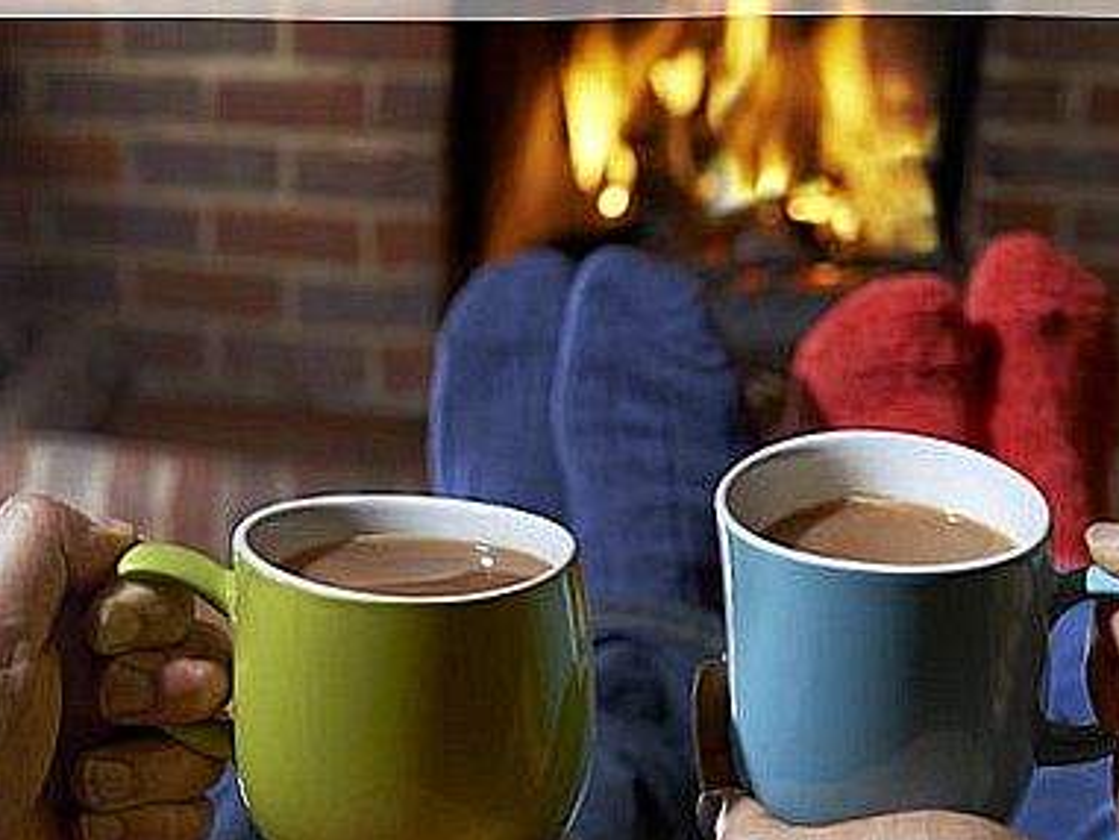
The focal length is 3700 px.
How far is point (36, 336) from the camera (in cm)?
87.5
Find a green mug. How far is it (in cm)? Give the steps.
Location: (395, 694)
Endpoints: (136, 547), (577, 800)
Size in pixels = √((577 − 136)² + (800 − 547)²) = 508 px
Physical size ≈ 11.5 cm
Depth = focal length × physical size / size in pixels = 3700 × 11.5 / 508 = 83.8 cm
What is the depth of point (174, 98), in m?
0.875
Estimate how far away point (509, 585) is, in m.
0.837
